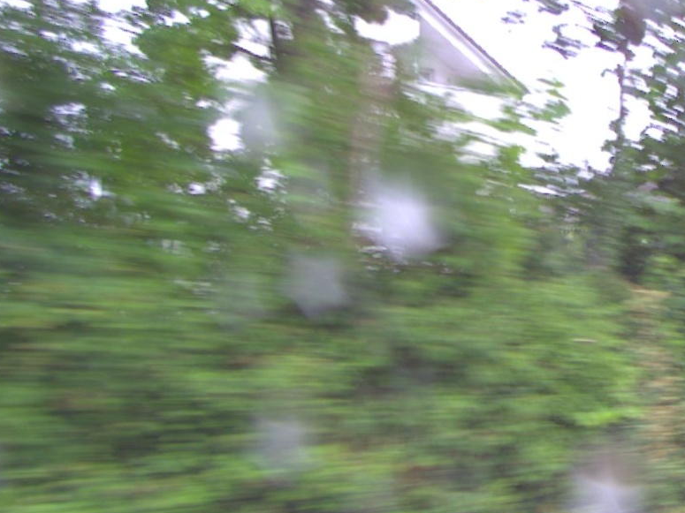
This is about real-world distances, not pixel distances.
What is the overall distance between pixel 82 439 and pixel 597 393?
3.08 meters

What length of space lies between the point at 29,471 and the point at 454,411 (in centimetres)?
188

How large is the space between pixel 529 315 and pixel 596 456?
0.98 m

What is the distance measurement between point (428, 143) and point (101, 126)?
5.84 ft

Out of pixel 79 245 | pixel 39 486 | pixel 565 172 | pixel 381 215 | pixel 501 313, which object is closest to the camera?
pixel 39 486

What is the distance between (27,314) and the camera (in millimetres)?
3865

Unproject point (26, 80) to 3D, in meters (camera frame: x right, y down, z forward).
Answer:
(-1.34, -0.72, 4.27)

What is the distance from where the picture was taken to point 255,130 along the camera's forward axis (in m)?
4.57

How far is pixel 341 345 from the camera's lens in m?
5.05

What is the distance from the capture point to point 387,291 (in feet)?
17.6

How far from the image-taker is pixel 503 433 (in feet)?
16.2

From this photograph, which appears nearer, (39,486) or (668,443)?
(39,486)

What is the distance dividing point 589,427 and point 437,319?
3.98 ft

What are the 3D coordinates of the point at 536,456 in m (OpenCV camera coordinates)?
(1.15, 1.14, 5.03)

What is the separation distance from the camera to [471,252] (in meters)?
6.09

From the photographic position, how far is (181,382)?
7148 millimetres

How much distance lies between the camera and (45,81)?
13.5ft

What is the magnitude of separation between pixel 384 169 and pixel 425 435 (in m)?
1.57

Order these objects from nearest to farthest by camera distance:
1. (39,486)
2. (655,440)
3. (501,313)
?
(39,486) < (501,313) < (655,440)

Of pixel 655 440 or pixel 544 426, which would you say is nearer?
pixel 544 426

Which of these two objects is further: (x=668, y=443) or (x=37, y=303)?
(x=668, y=443)

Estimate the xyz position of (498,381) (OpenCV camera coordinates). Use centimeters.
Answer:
(93, 71, 513)

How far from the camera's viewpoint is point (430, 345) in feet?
16.2
